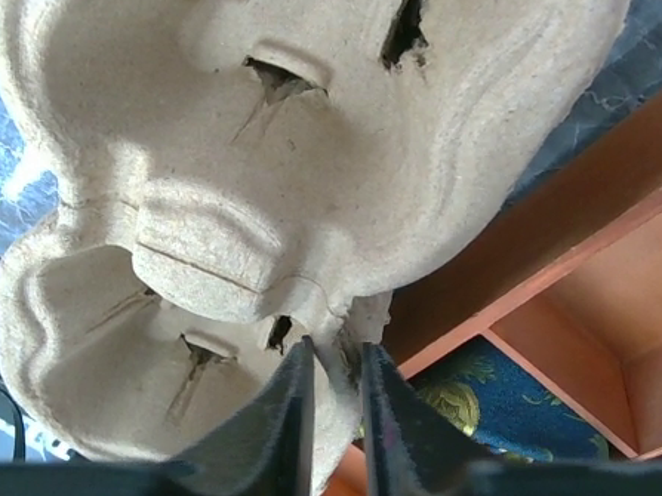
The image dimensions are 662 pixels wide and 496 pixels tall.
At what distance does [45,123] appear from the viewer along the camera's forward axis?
0.393 feet

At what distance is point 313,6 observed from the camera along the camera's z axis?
137 mm

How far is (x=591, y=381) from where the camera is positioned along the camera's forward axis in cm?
21.0

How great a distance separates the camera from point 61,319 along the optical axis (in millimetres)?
163

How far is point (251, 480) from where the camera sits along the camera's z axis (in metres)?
0.064

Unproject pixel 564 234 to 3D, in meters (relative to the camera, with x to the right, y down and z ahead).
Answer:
(0.069, -0.004, 0.168)

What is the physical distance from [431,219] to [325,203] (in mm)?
29

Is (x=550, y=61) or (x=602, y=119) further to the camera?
(x=602, y=119)

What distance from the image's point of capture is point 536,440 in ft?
0.622

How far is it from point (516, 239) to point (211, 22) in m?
0.116

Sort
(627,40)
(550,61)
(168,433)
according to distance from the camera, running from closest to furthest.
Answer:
1. (550,61)
2. (627,40)
3. (168,433)

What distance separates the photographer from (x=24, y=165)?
252 millimetres

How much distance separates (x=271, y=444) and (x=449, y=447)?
2.6 centimetres

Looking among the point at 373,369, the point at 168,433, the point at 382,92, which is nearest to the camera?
the point at 373,369

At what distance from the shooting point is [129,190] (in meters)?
0.134

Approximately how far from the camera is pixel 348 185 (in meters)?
0.139

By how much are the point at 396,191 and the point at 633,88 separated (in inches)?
3.87

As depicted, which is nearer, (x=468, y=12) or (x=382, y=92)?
(x=468, y=12)

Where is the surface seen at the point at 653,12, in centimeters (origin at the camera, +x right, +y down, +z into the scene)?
(9.3, -6.7, 16.6)

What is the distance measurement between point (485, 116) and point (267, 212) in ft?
0.163

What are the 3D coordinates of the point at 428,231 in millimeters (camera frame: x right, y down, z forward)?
(20, -3, 117)

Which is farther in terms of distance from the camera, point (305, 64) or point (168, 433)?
point (168, 433)

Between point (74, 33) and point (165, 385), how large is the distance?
0.404 feet
